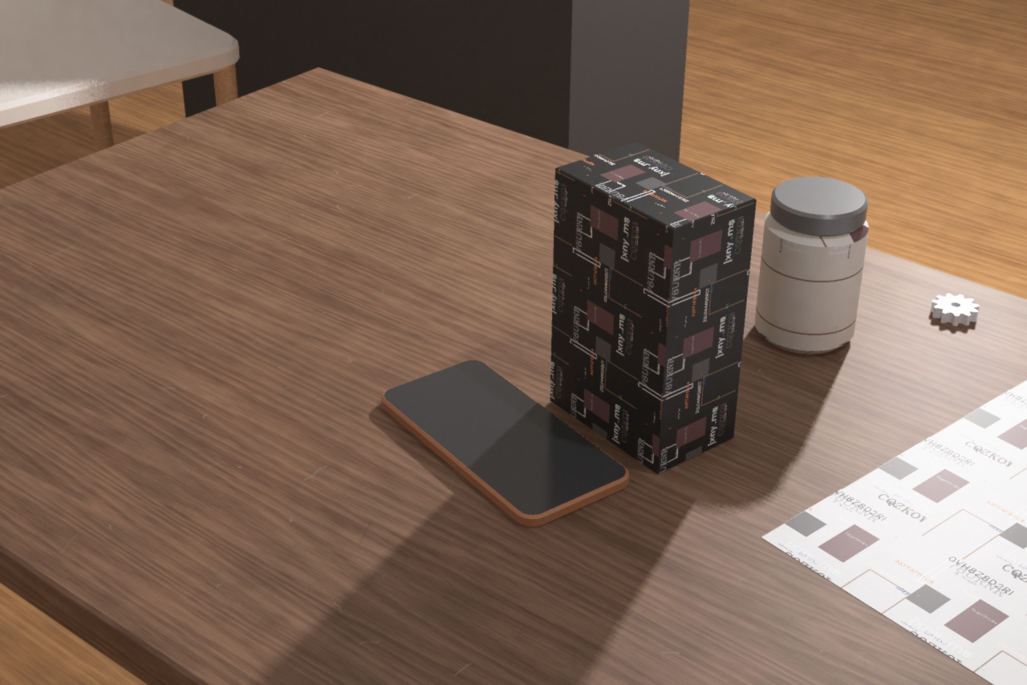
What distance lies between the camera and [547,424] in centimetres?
92.5

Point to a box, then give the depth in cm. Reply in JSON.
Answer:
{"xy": [649, 302], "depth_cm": 85.0}

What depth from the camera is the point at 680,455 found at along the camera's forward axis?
0.901 meters

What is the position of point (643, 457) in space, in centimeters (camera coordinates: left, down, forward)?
(-7.6, 6.7, 90.1)

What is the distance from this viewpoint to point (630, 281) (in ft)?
2.815

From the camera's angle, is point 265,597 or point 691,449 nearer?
point 265,597

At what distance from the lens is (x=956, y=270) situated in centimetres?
240.2

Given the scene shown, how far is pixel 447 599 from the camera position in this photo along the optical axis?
800 millimetres

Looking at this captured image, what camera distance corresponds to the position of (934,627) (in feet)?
2.569

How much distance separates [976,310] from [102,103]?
5.139 feet

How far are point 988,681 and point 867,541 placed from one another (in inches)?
4.55

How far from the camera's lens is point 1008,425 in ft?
3.091

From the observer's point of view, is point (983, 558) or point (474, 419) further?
point (474, 419)

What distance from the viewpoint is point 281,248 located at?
113.9 cm

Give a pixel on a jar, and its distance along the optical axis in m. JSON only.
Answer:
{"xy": [812, 265], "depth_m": 0.974}

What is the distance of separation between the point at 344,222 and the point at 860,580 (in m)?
0.525

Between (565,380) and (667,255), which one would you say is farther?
(565,380)

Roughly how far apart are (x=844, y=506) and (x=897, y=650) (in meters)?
0.119

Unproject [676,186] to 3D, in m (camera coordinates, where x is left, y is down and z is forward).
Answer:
(-0.091, -0.087, 0.859)
